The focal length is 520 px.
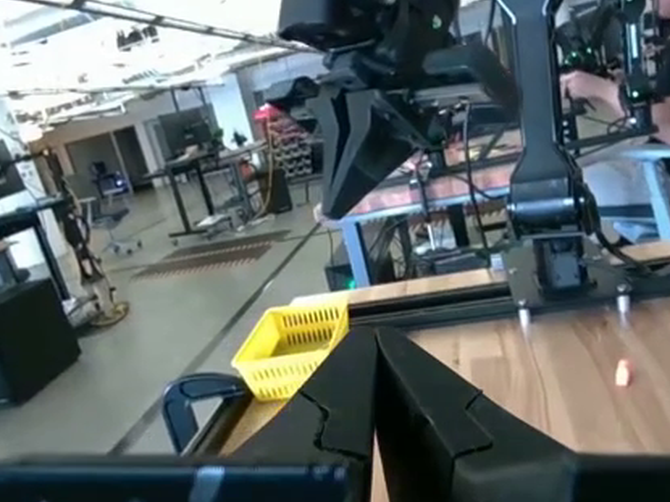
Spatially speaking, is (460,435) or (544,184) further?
(544,184)

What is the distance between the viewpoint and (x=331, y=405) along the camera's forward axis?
0.07 m

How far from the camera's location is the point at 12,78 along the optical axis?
14.744 ft

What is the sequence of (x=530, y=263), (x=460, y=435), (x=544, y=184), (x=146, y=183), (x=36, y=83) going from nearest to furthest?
(x=460, y=435) → (x=544, y=184) → (x=530, y=263) → (x=36, y=83) → (x=146, y=183)

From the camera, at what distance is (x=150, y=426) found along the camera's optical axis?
2.30 metres

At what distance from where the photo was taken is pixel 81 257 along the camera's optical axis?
13.848 feet

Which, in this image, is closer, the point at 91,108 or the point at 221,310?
the point at 221,310

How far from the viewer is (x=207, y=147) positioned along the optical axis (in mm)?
5105

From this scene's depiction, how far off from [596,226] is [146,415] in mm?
2307

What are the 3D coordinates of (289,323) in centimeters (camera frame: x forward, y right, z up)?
(68.9, -6.0, -9.6)

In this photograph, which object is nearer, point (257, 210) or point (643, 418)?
point (643, 418)

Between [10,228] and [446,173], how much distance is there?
130.13 inches

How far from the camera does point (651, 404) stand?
0.42m

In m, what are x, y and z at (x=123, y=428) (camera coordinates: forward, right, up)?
(2.345, -0.962, -0.808)

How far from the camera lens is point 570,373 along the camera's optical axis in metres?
0.49

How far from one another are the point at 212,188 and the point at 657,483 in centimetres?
562.3

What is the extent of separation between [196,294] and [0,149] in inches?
67.40

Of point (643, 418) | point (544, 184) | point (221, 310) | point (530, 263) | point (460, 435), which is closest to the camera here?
point (460, 435)

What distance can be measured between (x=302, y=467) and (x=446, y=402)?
4.1 centimetres

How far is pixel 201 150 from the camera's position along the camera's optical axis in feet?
16.71

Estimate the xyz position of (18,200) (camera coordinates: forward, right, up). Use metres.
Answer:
(3.800, -2.318, 0.365)

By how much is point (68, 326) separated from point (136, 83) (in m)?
2.51

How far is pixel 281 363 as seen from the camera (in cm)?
55.4
